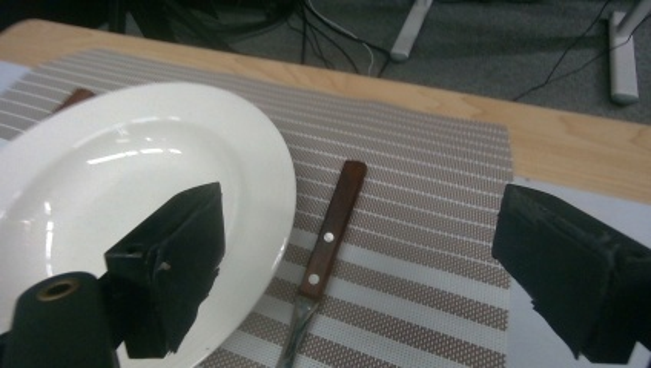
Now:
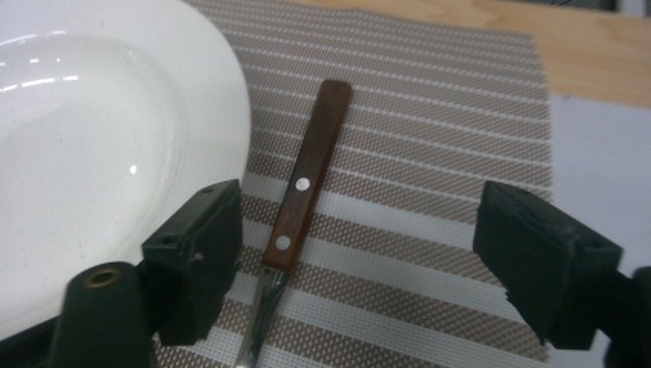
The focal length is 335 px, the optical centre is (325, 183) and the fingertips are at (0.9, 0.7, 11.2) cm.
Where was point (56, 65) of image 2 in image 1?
[161, 142]
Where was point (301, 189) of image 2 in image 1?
[328, 240]
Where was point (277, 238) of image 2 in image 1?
[309, 275]
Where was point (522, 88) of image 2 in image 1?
[496, 170]
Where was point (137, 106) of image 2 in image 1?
[210, 173]
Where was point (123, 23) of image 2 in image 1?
[208, 115]
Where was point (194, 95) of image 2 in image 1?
[252, 164]
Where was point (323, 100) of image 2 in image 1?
[344, 173]
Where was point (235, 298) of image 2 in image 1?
[277, 319]
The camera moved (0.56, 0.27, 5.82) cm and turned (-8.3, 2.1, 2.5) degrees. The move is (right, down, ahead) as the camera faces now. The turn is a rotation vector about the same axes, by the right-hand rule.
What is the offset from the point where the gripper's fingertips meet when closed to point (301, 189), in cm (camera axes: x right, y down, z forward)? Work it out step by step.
Match in image 1: (328, 240)
Lens distortion: small
With the camera's turn undone = (328, 240) rotated by (8.3, -2.1, -2.5) degrees = (317, 191)
Shift in x = 317 - 301 = 16 px
Pixels from centre = 317 - 325 = -8 px
Depth = (focal length * move right - pixels from centre * move ahead) / shift = (335 * 0.56 - (-8) * 5.82) / 16 = (187.6 - (-46.56)) / 16 = 234.16 / 16 = 14.6 cm
Right of the camera = (x - centre x) * depth / focal length = (301 - 325) * 14.6 / 335 = -1.0 cm
Down from the camera = (y - centre y) * depth / focal length = (189 - 183) * 14.6 / 335 = 0.3 cm
From the fingertips = (right, down, depth) - fingertips = (-1.0, 0.3, 14.6) - (0.9, 0.7, 11.2) = (-1.9, -0.4, 3.4) cm
Between the fingers? no
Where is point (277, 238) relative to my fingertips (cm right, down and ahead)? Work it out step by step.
Match in image 1: (309, 275)
Lens distortion: small
With the camera's turn undone = (309, 275) rotated by (8.3, -2.1, -2.5) degrees = (300, 225)
Shift in x = 300 - 277 = 23 px
Pixels from centre = 300 - 325 = -25 px
Depth = (focal length * move right - pixels from centre * move ahead) / shift = (335 * 0.56 - (-25) * 5.82) / 23 = (187.6 - (-145.5)) / 23 = 333.1 / 23 = 14.5 cm
Right of the camera = (x - centre x) * depth / focal length = (277 - 325) * 14.5 / 335 = -2.1 cm
Down from the camera = (y - centre y) * depth / focal length = (238 - 183) * 14.5 / 335 = 2.4 cm
From the fingertips = (right, down, depth) - fingertips = (-2.1, 2.4, 14.5) - (0.9, 0.7, 11.2) = (-3.0, 1.7, 3.3) cm
Between the fingers? no
